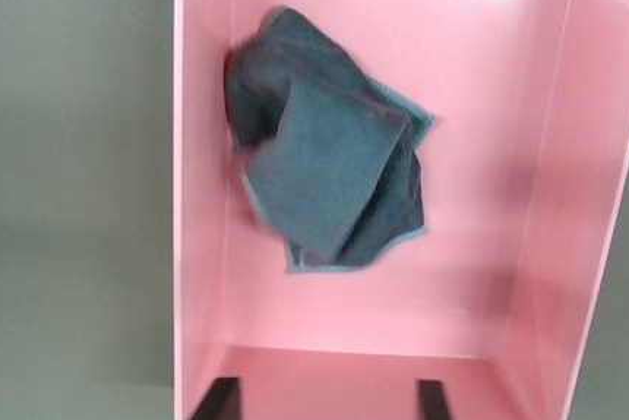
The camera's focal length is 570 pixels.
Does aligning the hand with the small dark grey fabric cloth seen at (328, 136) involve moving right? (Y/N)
N.
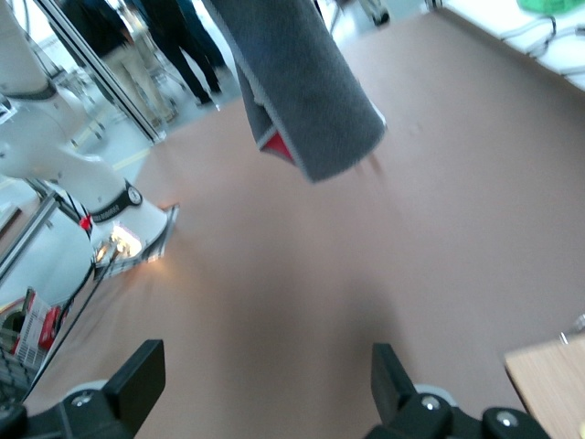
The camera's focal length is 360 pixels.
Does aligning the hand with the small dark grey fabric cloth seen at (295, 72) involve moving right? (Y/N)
Y.
